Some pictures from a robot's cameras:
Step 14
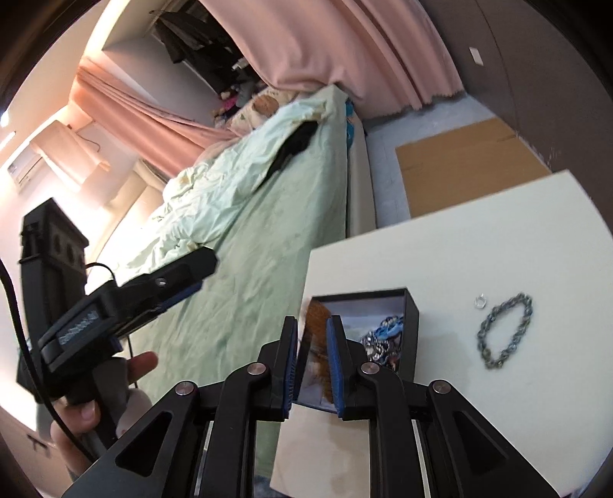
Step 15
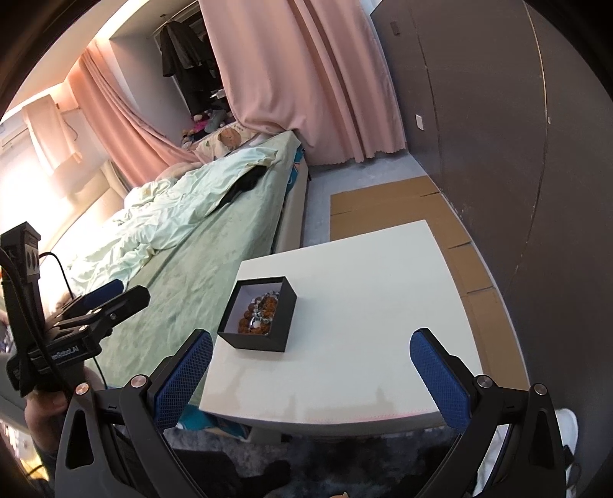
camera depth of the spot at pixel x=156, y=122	1.62 meters
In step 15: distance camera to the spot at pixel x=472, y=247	0.87 meters
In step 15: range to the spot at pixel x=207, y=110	2.13 meters
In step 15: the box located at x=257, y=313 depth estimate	0.41 meters
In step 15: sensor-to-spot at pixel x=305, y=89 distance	1.30 meters
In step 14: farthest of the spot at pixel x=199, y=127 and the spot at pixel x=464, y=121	the spot at pixel x=199, y=127
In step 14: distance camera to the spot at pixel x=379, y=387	0.06 meters
